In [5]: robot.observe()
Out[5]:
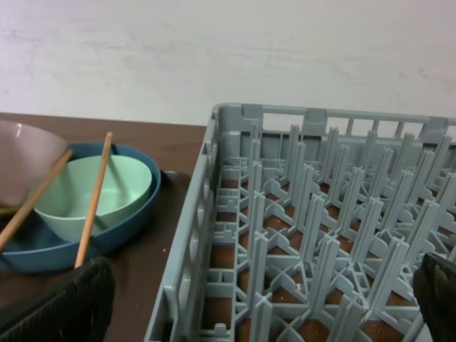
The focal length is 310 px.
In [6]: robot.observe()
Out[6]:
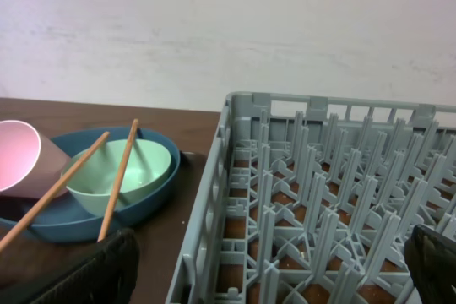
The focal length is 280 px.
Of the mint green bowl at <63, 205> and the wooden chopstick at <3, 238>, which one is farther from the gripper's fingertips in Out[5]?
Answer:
The mint green bowl
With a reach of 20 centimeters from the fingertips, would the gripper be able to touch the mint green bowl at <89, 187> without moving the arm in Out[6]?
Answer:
Nope
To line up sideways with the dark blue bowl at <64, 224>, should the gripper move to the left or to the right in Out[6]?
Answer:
Left
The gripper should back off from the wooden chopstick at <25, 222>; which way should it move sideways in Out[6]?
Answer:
Right
